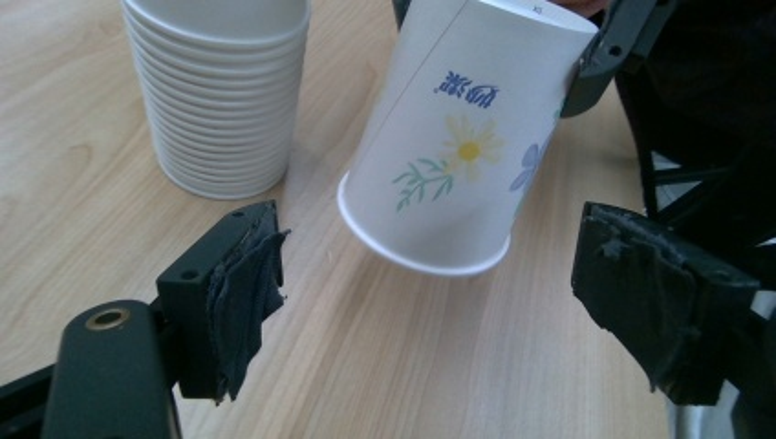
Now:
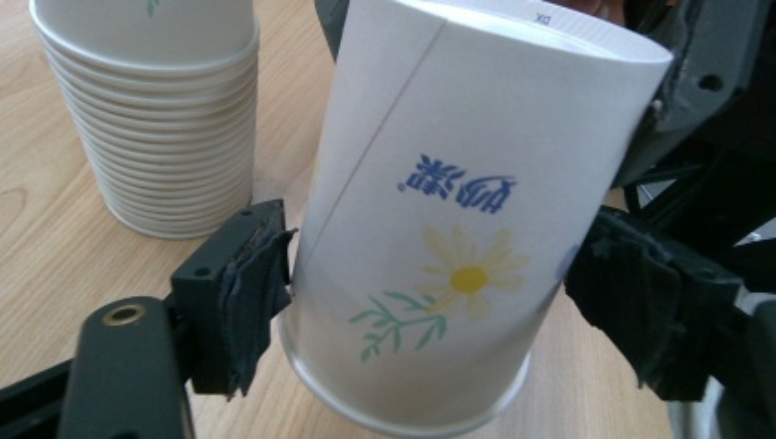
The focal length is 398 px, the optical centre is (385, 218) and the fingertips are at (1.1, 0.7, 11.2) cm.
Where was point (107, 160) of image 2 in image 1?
[167, 122]
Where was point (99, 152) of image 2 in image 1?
[162, 115]
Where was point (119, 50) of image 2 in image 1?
[191, 22]
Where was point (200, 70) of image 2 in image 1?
[259, 44]
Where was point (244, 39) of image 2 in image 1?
[297, 18]
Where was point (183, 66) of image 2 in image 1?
[245, 40]
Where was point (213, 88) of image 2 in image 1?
[268, 61]
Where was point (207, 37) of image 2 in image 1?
[268, 15]
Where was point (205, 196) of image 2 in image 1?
[251, 161]
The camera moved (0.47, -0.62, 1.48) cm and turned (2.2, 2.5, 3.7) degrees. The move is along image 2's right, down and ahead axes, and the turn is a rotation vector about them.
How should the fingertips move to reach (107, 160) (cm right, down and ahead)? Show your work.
Same point in image 1: (167, 122)
Lens distortion: small
Without the rotation = (167, 122) rotated by (-2.2, -2.5, -3.7) degrees = (140, 151)
Parallax in x = 140 - 107 = 33 px
Pixels from centre = 140 - 385 = -245 px
Depth = (focal length * move right - pixels from centre * move ahead) / parallax = (398 * 0.47 - (-245) * 1.48) / 33 = (187.06 - (-362.6)) / 33 = 549.66 / 33 = 16.7 cm
Right of the camera ≈ -11.8 cm
Down from the camera ≈ -2.5 cm
Offset = (right, down, depth) - fingertips = (-11.8, -2.5, 16.7) - (1.1, 0.7, 11.2) = (-12.9, -3.2, 5.5) cm
Between the fingers? no
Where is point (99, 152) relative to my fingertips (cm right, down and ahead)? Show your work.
Same point in image 1: (162, 115)
Lens distortion: small
Without the rotation = (162, 115) rotated by (-2.2, -2.5, -3.7) degrees = (135, 144)
Parallax in x = 135 - 99 = 36 px
Pixels from centre = 135 - 385 = -250 px
Depth = (focal length * move right - pixels from centre * move ahead) / parallax = (398 * 0.47 - (-250) * 1.48) / 36 = (187.06 - (-370)) / 36 = 557.06 / 36 = 15.5 cm
Right of the camera ≈ -11.3 cm
Down from the camera ≈ -2.6 cm
Offset = (right, down, depth) - fingertips = (-11.3, -2.6, 15.5) - (1.1, 0.7, 11.2) = (-12.4, -3.3, 4.3) cm
Between the fingers? no
